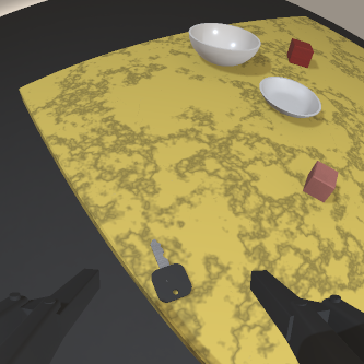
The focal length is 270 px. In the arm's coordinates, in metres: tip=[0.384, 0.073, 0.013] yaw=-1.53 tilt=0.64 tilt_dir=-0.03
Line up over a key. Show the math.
Key: at (169, 277)
Where the gripper would land if lowered straight down: (170, 304)
Gap right in the image ≈ -0.002 m
Gap up in the image ≈ 0.019 m
Image right, in the arm's axes = (cos(yaw), sin(yaw)) = (cos(-1.53), sin(-1.53)) = (0.041, -0.999)
Image up, in the arm's axes = (-sin(yaw), cos(yaw)) = (0.999, 0.041)
Move = gap right × image right + gap up × image up = -0.002 × (0.041, -0.999) + 0.019 × (0.999, 0.041) = (0.019, 0.003) m
New position = tip + move = (0.384, 0.073) + (0.019, 0.003) = (0.403, 0.076) m
Distance to move = √(0.019² + 0.003²) = 0.019 m
Lined up before moving (within 0.02 m)? 0.019 < 0.02, so yes
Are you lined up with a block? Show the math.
Block: at (321, 182)
Where the gripper would land if lowered straight down: (170, 304)
Gap right in the image ≈ 0.133 m
Gap up in the image ≈ 0.096 m
Image right, in the arm's axes = (cos(yaw), sin(yaw)) = (cos(-1.53), sin(-1.53)) = (0.041, -0.999)
Image up, in the arm's axes = (-sin(yaw), cos(yaw)) = (0.999, 0.041)
Move = gap right × image right + gap up × image up = 0.133 × (0.041, -0.999) + 0.096 × (0.999, 0.041) = (0.101, -0.129) m
New position = tip + move = (0.384, 0.073) + (0.101, -0.129) = (0.485, -0.056) m
Distance to move = √(0.101² + (-0.129)²) = 0.164 m
Lined up (within 0.02 m)? 0.164 ≥ 0.02, so no
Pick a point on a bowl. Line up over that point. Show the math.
Bowl: at (290, 97)
Where the gripper would land if lowered straight down: (170, 304)
Gap right in the image ≈ 0.156 m
Gap up in the image ≈ 0.254 m
Image right, in the arm's axes = (cos(yaw), sin(yaw)) = (cos(-1.53), sin(-1.53)) = (0.041, -0.999)
Image up, in the arm's axes = (-sin(yaw), cos(yaw)) = (0.999, 0.041)
Move = gap right × image right + gap up × image up = 0.156 × (0.041, -0.999) + 0.254 × (0.999, 0.041) = (0.260, -0.145) m
New position = tip + move = (0.384, 0.073) + (0.260, -0.145) = (0.644, -0.072) m
Distance to move = √(0.260² + (-0.145)²) = 0.298 m
Lined up before moving (within 0.02 m)? 0.298 ≥ 0.02, so no
